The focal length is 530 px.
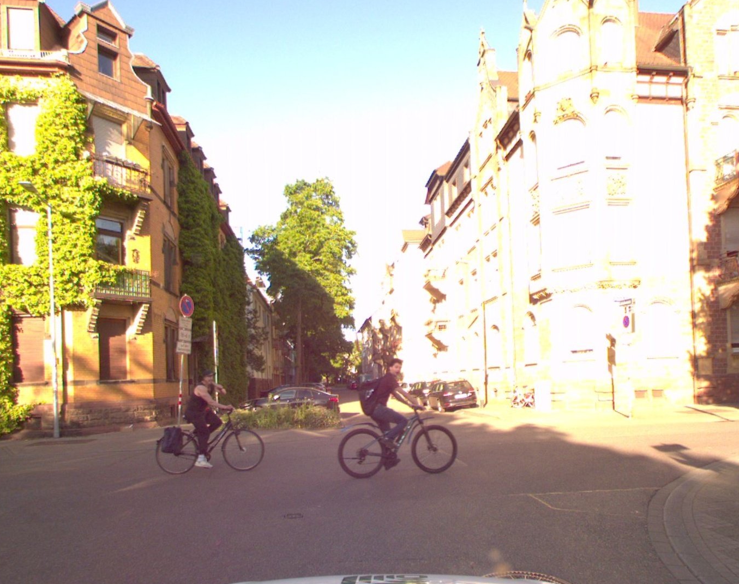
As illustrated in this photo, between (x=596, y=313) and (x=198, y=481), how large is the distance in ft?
52.7

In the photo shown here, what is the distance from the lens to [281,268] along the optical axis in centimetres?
3845

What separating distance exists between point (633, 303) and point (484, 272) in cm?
1250

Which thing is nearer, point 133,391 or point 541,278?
point 133,391

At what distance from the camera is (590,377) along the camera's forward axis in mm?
19208

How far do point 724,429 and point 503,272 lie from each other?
14406 mm

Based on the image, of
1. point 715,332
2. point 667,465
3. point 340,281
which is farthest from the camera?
point 340,281

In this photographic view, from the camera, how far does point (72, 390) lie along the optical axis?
1644 cm

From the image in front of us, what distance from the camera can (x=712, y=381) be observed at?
746 inches

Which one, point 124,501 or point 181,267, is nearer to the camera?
point 124,501

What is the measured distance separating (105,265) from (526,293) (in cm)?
1634

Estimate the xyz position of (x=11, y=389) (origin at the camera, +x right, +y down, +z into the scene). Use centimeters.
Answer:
(-1098, 297, 1618)

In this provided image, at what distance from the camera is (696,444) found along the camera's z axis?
972 centimetres

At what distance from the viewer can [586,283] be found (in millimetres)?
19446

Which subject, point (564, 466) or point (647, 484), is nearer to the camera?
point (647, 484)

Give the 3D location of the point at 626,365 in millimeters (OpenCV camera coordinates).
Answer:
(9376, 2677, 18931)

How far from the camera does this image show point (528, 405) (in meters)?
22.5

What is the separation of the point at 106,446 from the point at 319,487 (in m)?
9.63

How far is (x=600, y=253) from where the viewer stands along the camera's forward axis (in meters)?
19.3

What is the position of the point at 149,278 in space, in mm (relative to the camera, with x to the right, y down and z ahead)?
(-7487, -366, 18489)

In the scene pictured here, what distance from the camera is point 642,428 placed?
498 inches

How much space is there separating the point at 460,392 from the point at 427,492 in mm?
17418

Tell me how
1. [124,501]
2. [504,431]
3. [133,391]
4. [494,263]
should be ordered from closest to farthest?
[124,501]
[504,431]
[133,391]
[494,263]
